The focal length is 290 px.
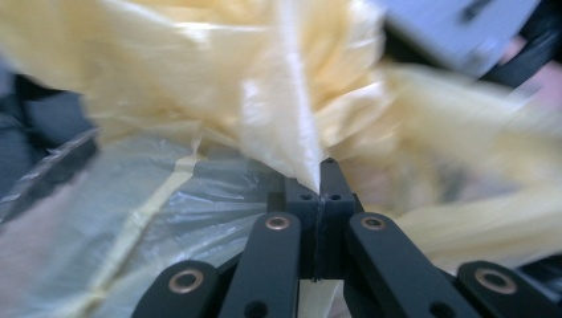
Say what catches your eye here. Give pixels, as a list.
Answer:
- bag (292, 126)

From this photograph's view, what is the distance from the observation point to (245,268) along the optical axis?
0.188ft

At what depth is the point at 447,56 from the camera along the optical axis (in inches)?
3.74

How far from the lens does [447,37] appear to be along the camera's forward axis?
0.10 meters

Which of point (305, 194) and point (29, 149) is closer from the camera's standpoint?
point (305, 194)

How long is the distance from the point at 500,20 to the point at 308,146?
74 mm

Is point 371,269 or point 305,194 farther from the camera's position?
point 305,194

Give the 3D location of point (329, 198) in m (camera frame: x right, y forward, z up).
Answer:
(0.013, 0.081, -0.011)

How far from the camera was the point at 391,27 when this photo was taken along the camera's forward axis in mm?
107

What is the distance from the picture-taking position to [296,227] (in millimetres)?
70

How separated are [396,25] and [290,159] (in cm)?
6.3

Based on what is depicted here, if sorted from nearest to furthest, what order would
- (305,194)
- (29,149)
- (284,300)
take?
(284,300)
(305,194)
(29,149)

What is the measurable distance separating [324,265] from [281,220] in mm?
22

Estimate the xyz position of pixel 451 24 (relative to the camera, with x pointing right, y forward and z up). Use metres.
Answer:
(0.057, 0.095, 0.045)

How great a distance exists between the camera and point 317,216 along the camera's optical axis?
3.15 inches

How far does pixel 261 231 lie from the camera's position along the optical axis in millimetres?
69

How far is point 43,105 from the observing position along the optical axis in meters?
0.63
